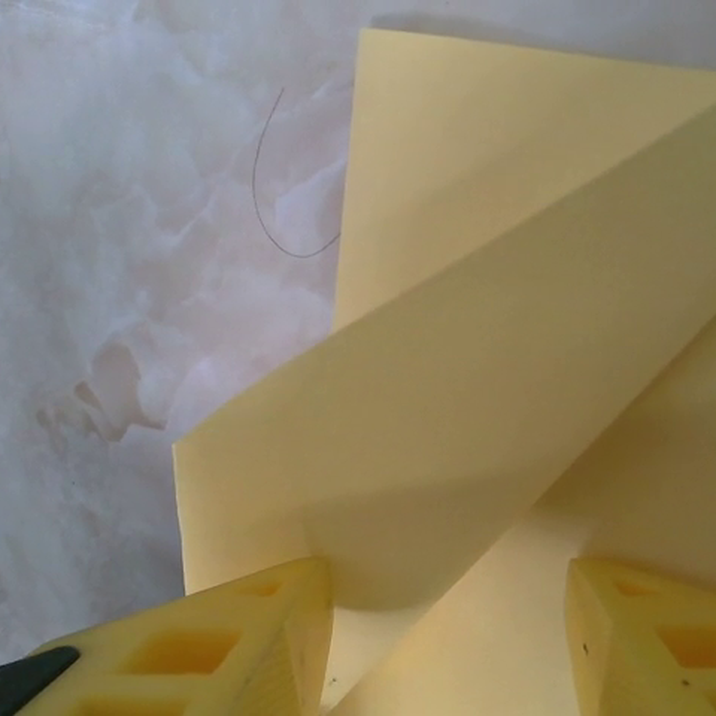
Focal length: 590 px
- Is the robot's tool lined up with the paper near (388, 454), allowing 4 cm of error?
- Yep
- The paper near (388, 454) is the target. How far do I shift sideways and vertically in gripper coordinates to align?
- Left by 1.0 cm; up by 2.0 cm
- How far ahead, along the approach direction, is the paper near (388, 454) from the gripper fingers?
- 0.8 cm
